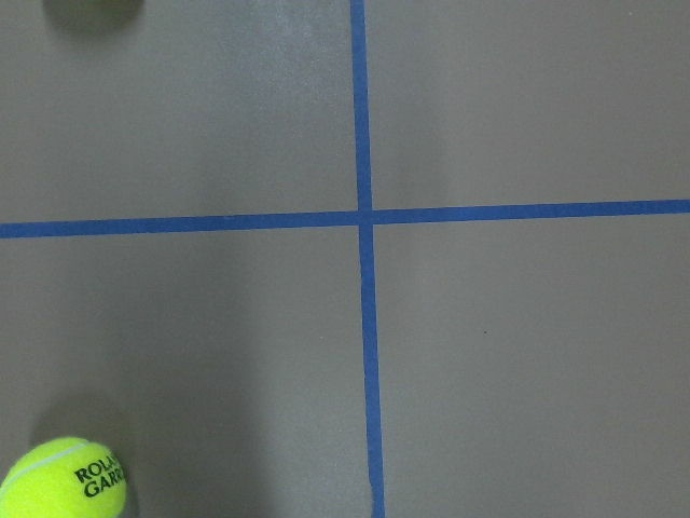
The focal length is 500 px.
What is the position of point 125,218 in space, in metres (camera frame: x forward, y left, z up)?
(0.336, 0.148, 0.026)

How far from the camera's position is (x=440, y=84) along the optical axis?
35.2cm

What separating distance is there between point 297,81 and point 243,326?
0.173 meters

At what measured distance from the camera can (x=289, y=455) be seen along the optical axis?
33.9 centimetres

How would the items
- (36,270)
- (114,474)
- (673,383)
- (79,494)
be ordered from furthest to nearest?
(673,383) → (36,270) → (114,474) → (79,494)

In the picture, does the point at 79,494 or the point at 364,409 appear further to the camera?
the point at 364,409

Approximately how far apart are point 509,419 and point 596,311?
0.325 ft

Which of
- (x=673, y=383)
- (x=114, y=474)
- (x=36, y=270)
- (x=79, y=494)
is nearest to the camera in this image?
(x=79, y=494)

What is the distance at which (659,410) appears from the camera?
356 millimetres

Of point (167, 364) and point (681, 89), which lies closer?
point (167, 364)

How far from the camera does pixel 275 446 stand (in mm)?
338

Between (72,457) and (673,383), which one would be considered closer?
(72,457)

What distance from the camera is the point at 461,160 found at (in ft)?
1.153

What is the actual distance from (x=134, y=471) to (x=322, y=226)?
20.8 centimetres

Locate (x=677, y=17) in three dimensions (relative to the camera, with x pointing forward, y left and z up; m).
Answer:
(0.364, -0.245, 0.177)

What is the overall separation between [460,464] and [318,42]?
0.310 meters

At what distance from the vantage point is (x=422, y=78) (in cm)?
35.1

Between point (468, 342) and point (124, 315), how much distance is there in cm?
23.6

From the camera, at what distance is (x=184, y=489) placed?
334mm

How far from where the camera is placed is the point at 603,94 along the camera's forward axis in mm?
359

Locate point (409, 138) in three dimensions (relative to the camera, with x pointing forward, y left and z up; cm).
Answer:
(34.9, -4.5, 8.3)

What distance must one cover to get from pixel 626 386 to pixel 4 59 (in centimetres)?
48.7

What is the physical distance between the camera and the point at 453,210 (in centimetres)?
35.0
